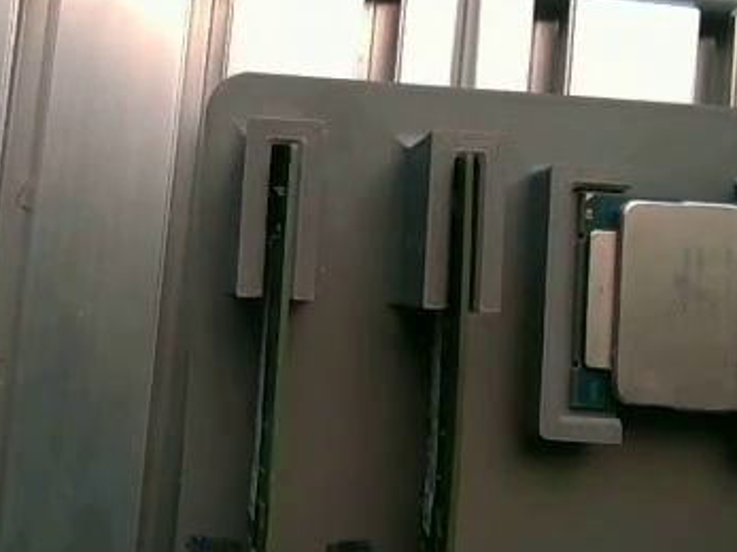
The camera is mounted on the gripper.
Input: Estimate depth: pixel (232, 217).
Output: Maybe 18.5 centimeters.
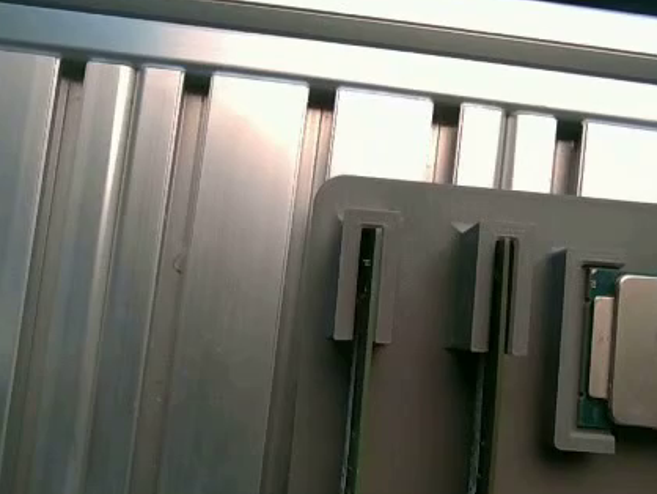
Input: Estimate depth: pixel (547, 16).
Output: Maybe 20.7 centimeters.
